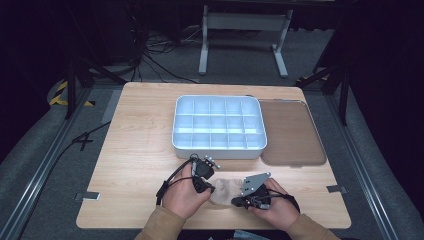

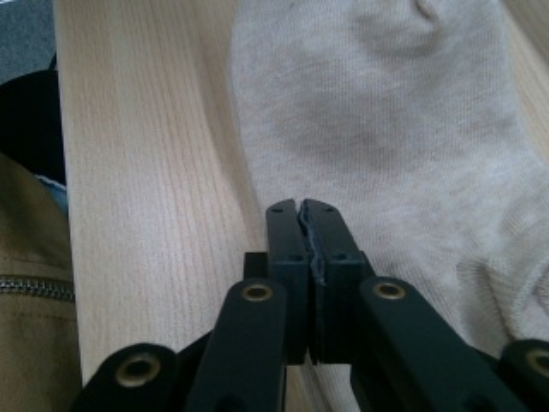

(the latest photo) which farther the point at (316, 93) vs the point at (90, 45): the point at (90, 45)
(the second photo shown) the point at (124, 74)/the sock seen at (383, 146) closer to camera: the sock seen at (383, 146)
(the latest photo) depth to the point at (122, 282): 0.114 meters
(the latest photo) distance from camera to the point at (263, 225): 0.114 meters
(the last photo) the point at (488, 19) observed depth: 0.137 meters
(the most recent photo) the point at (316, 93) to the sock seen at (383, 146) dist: 0.027 meters
